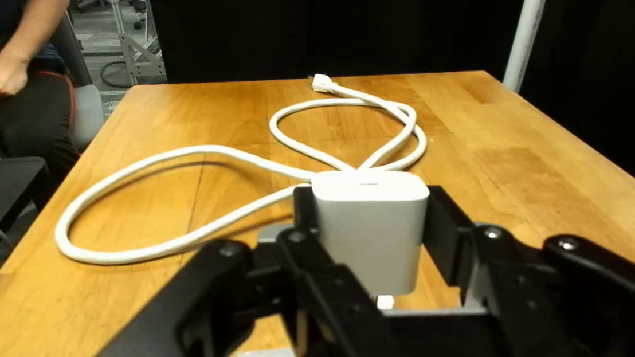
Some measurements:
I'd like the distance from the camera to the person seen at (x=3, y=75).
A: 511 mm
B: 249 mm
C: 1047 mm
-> C
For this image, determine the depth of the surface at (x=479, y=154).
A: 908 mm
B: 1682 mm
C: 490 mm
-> C
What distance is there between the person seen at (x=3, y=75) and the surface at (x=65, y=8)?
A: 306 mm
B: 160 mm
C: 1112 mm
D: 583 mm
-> A
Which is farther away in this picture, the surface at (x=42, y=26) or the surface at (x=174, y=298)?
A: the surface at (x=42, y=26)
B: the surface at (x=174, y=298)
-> A
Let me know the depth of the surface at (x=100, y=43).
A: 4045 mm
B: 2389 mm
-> A
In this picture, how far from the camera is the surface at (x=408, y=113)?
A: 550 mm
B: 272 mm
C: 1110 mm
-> A
